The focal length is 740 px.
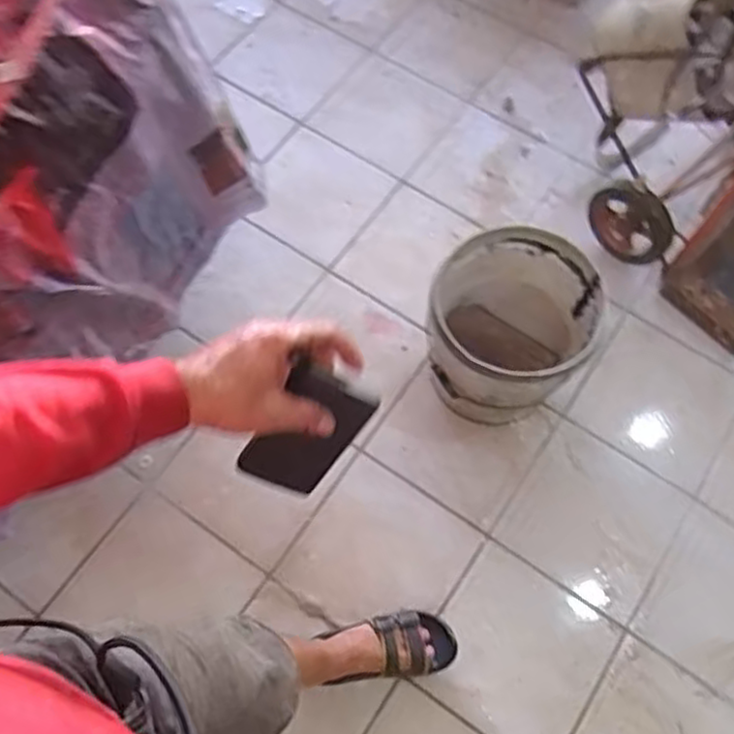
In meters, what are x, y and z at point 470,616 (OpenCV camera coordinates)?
(0.187, 0.451, 1.331)

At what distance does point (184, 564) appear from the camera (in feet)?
4.506

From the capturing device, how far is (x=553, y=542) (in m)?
1.388

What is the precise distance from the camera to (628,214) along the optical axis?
5.104ft

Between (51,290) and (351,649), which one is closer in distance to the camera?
(51,290)

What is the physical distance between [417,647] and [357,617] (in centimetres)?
12.8

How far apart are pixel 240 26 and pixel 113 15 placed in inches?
42.12

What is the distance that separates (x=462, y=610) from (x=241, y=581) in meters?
0.408

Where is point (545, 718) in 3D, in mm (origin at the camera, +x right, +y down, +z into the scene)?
(309, 608, 1274)

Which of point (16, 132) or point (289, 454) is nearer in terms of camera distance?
point (289, 454)

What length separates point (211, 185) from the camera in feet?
3.932

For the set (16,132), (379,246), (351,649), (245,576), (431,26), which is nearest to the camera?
(16,132)

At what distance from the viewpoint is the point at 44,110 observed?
827mm

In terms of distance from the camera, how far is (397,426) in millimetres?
1472

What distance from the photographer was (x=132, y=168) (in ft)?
3.227

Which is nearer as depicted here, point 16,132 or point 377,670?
point 16,132

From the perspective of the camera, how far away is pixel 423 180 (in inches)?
67.39

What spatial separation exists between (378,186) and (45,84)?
0.957 metres

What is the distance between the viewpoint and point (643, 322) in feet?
5.247

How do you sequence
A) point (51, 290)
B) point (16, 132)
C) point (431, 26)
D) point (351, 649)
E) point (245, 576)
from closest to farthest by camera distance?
point (16, 132) → point (51, 290) → point (351, 649) → point (245, 576) → point (431, 26)

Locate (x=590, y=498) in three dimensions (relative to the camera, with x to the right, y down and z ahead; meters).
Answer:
(0.432, 0.254, 1.423)

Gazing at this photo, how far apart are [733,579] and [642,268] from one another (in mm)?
655

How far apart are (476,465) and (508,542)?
0.159 meters
